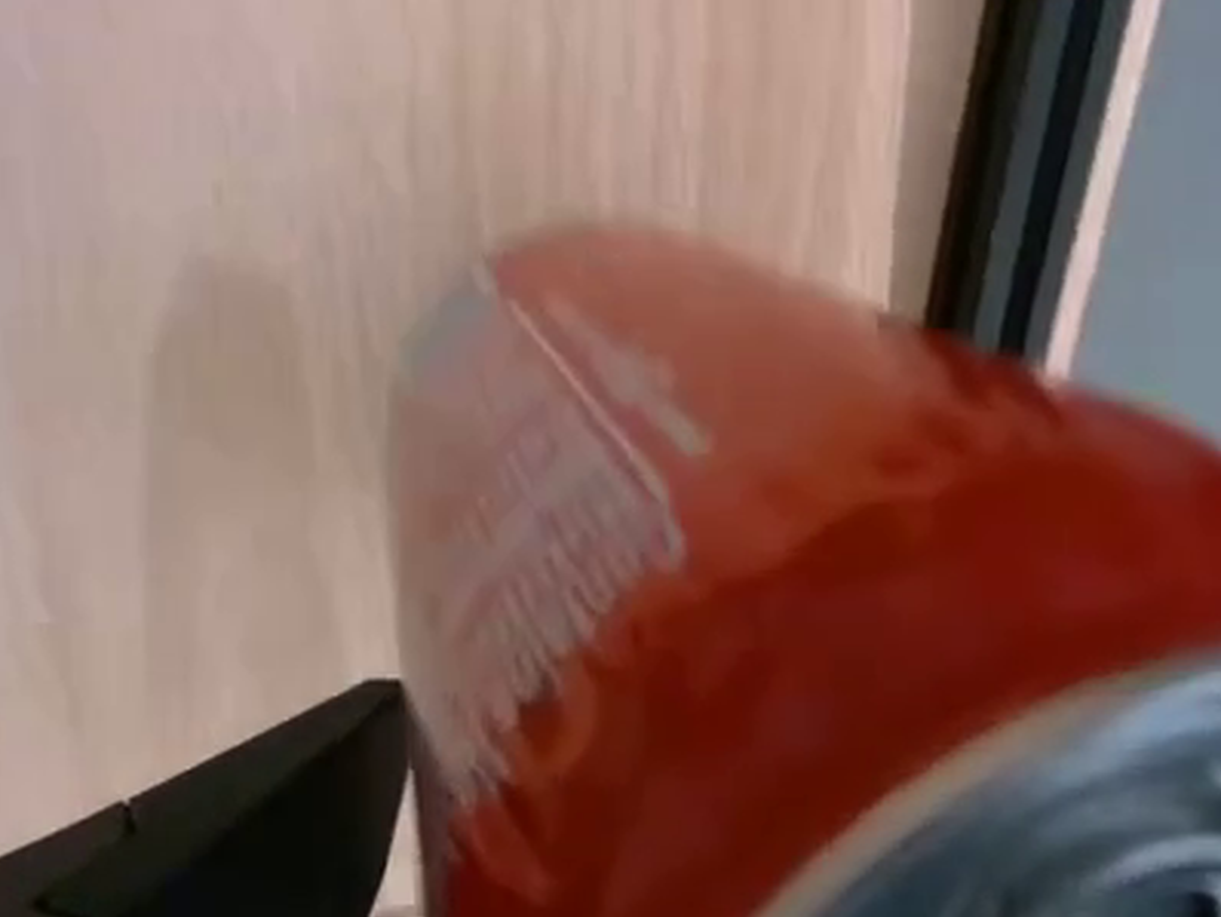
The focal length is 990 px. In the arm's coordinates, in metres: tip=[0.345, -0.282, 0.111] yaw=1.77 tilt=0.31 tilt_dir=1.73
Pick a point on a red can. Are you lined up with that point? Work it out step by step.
Red can: at (888, 798)
Spot straight below the gripper: (774, 711)
Gap right in the image ≈ -0.007 m (measured parallel to the ground, though from here the point appears right of the landing spot)
Gap up in the image ≈ 0.015 m (measured parallel to the ground, though from here the point appears below the landing spot)
Image right, in the arm's axes = (cos(yaw), sin(yaw)) = (cos(1.77), sin(1.77)) = (-0.198, 0.980)
Image up, in the arm's axes = (-sin(yaw), cos(yaw)) = (-0.980, -0.198)
Move = gap right × image right + gap up × image up = -0.007 × (-0.198, 0.980) + 0.015 × (-0.980, -0.198) = (-0.013, -0.010) m
Goal = tip + move = (0.345, -0.282) + (-0.013, -0.010) = (0.332, -0.292) m
Distance to move = √((-0.013)² + (-0.010)²) = 0.016 m
Lined up (within 0.02 m)? 0.016 < 0.02, so yes
